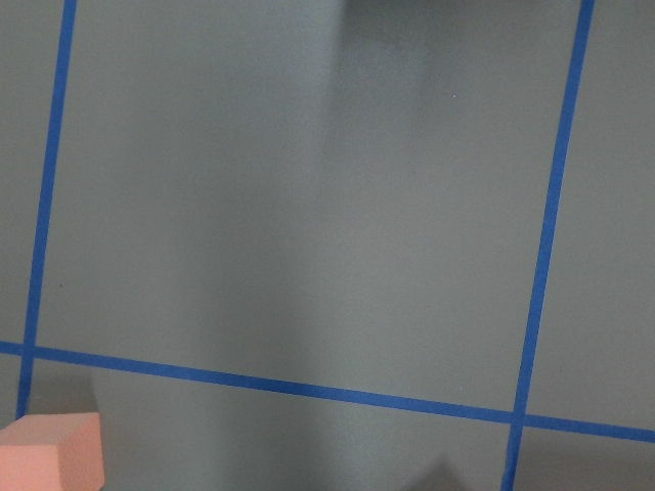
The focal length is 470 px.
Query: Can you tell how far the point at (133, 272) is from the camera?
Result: 37.9 cm
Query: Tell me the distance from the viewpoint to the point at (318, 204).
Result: 37.4 cm
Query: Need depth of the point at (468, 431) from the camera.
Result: 38.0 cm
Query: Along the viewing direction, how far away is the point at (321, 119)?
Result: 37.1 cm
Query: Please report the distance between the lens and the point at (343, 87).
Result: 36.9 cm
